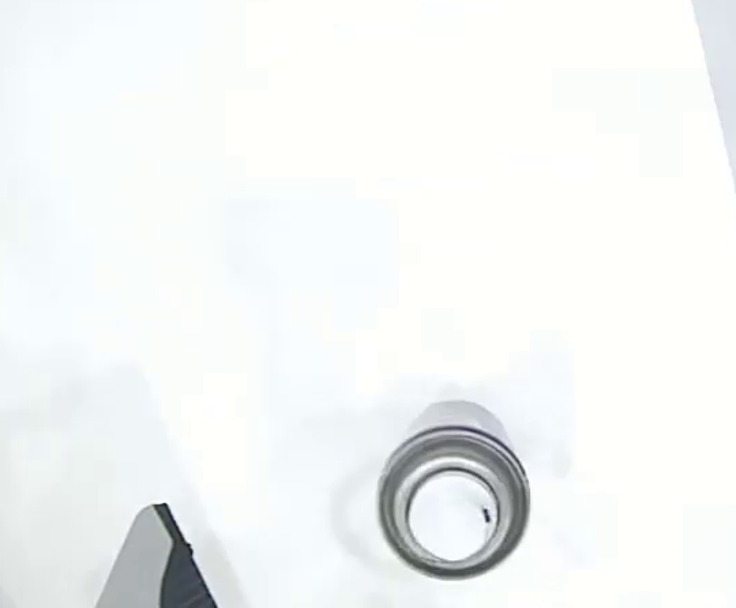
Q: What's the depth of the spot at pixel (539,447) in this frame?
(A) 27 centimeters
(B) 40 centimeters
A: A
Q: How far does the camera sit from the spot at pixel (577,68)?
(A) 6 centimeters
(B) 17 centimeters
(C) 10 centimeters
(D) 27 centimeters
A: D
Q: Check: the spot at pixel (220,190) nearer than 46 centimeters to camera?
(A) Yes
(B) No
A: A
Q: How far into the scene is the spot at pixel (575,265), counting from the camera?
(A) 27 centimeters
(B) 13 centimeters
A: A
